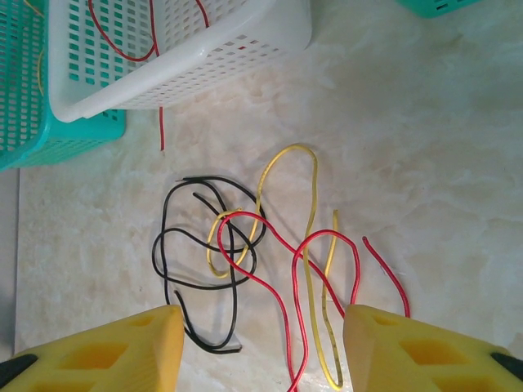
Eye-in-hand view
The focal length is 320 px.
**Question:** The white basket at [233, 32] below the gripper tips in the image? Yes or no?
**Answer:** No.

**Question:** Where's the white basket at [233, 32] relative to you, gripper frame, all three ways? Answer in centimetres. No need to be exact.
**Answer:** About 2 cm left, 8 cm up and 13 cm forward.

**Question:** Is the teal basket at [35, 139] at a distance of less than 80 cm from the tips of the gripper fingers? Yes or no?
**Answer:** Yes

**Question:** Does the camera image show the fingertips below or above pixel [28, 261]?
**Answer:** In the camera image, the fingertips are below pixel [28, 261].

